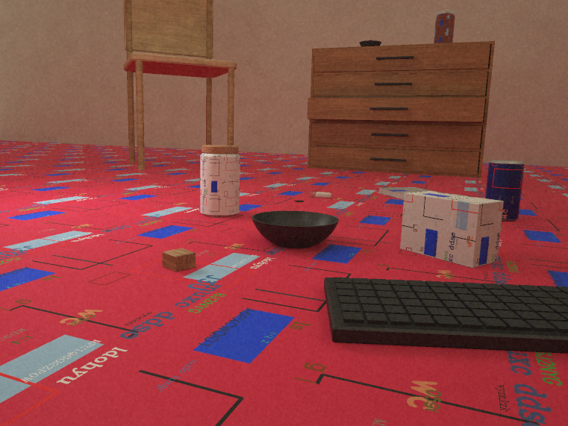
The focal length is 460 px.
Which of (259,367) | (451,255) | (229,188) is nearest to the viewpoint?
(259,367)

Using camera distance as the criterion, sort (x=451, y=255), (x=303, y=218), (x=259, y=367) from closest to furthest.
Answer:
(x=259, y=367), (x=451, y=255), (x=303, y=218)

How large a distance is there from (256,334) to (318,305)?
89 mm

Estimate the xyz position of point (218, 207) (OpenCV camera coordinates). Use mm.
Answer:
(-125, -11, 873)

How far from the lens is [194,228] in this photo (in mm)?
779

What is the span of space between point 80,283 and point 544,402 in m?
0.430

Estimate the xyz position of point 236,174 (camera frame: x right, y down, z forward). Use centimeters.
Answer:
(-9.1, -7.3, 88.4)

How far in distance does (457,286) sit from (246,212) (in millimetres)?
557

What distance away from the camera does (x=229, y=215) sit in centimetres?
88.4

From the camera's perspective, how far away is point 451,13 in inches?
79.47

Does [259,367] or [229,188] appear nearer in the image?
[259,367]

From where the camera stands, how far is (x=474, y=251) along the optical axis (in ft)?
1.931

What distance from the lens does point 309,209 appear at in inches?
40.08

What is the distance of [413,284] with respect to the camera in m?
0.466

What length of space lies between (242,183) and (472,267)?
3.197 ft

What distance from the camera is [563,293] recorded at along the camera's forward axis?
0.454 metres

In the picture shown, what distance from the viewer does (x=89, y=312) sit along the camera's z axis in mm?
412

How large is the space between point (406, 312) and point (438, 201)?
0.881ft

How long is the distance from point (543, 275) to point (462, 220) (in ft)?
0.379

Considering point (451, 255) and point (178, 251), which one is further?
point (451, 255)

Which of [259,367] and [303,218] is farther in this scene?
[303,218]

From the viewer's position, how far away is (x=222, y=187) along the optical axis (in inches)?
34.16

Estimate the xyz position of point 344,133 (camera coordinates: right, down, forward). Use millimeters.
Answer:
(285, -373, 2168)
